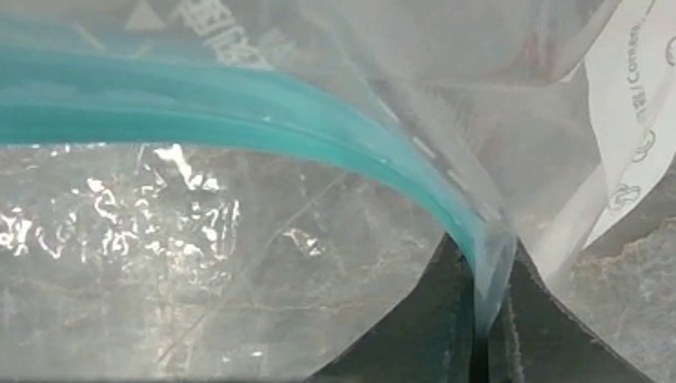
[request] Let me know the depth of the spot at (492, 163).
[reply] 24.8 cm
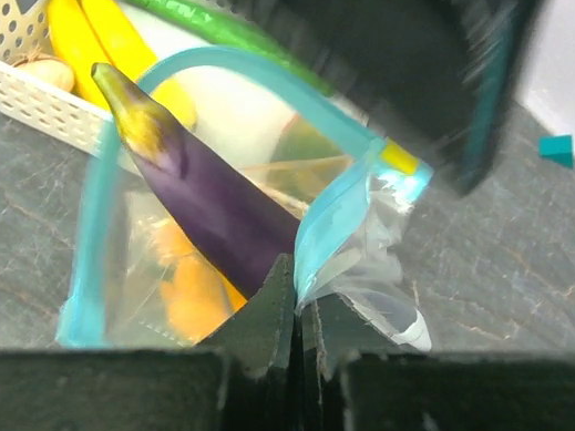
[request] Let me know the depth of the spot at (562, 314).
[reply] 45.8 cm
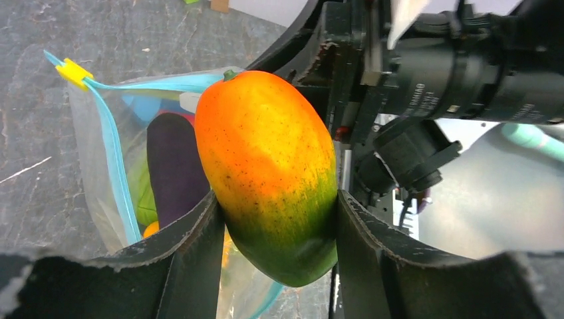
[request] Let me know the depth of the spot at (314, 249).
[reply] 12.4 cm
